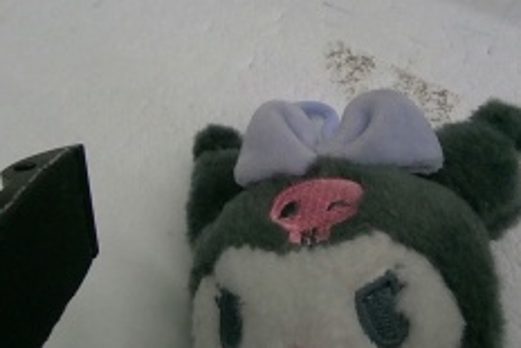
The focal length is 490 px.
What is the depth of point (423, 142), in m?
0.108
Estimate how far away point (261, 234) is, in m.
0.093
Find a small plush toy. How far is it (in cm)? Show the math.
Position in the image: (349, 209)
Opposite edges: (194, 251), (490, 251)
Apparent size = 490 - 194 = 296 px
True size ≈ 5.9 cm
Distance = focal length · true size / apparent size = 490 · 5.9 / 296 = 9.8 cm
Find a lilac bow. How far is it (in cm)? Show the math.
Position in the image: (297, 133)
Opposite edges: (243, 143), (431, 129)
Apparent size = √((431 - 243)² + (143 - 129)²) = 189 px
True size ≈ 4.3 cm
Distance = focal length · true size / apparent size = 490 · 4.3 / 189 = 11.1 cm
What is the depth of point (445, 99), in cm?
16.8
